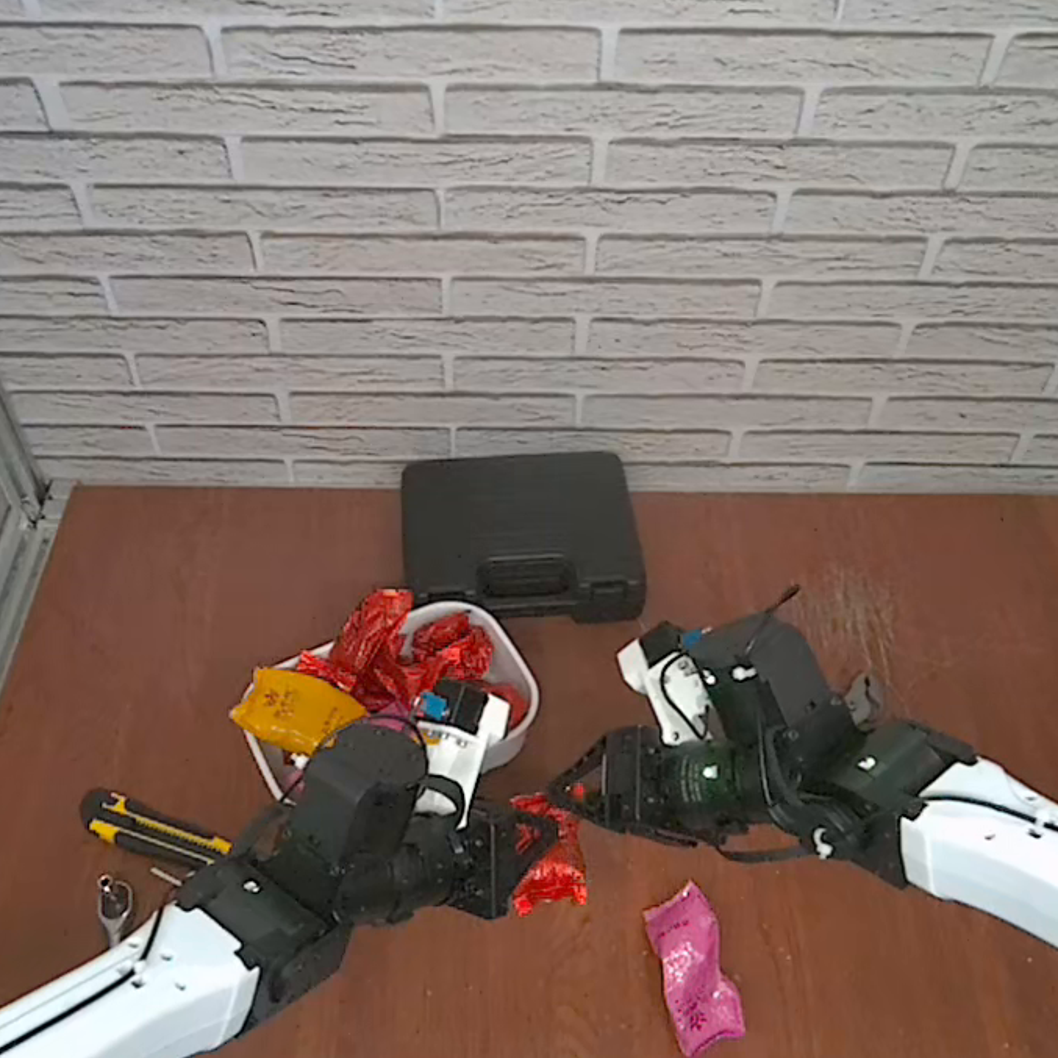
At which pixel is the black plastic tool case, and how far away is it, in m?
(493, 533), 1.177 m
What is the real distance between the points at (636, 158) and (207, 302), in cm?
42.8
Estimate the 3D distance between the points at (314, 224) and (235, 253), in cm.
8.8
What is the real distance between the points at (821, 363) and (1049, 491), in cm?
32.5
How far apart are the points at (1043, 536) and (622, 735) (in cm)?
69.6
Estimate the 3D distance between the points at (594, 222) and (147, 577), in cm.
56.8
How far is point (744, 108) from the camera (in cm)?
94.3
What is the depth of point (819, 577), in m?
1.167
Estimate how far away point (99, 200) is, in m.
1.010
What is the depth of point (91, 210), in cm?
101.1
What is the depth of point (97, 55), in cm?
90.6
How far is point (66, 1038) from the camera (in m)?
0.498
